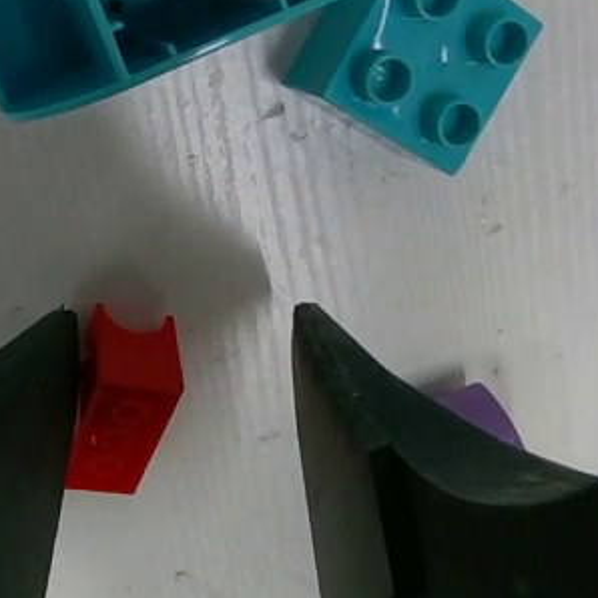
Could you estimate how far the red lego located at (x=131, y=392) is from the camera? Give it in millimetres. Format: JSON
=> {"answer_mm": 138}
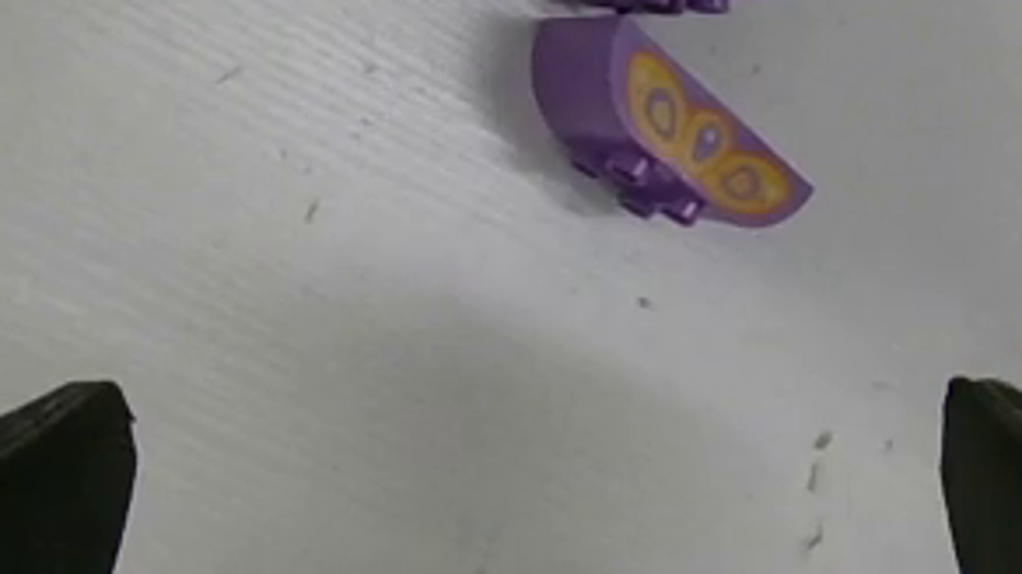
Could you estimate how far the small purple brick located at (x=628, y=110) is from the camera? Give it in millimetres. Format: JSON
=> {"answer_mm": 275}
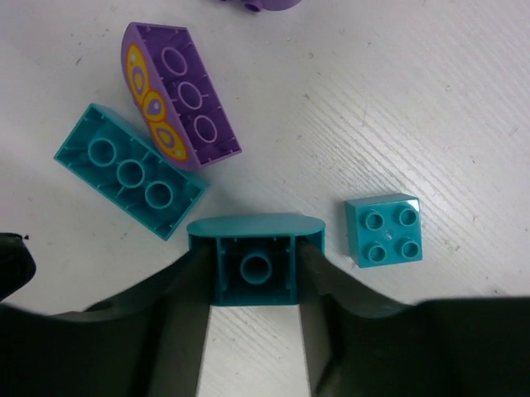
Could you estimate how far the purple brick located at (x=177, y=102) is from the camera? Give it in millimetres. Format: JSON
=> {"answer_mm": 139}
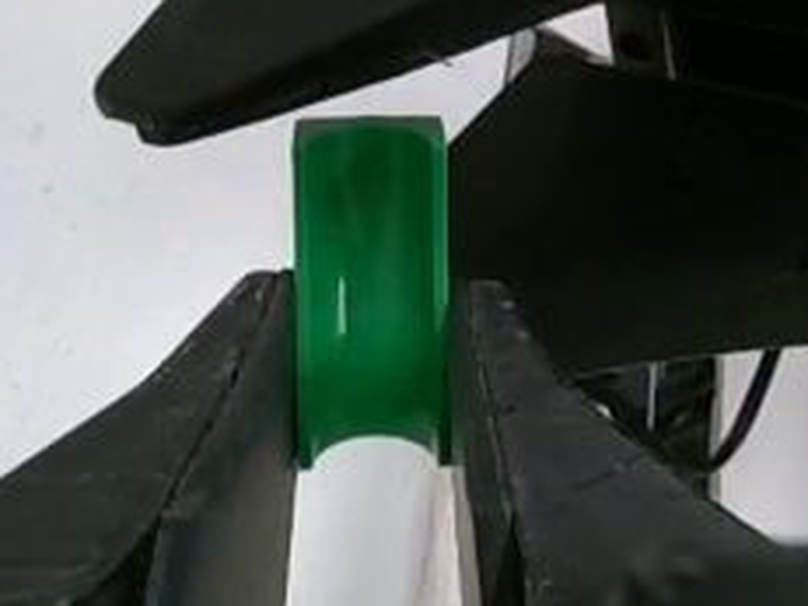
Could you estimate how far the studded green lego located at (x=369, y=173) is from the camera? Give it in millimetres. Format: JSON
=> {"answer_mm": 142}
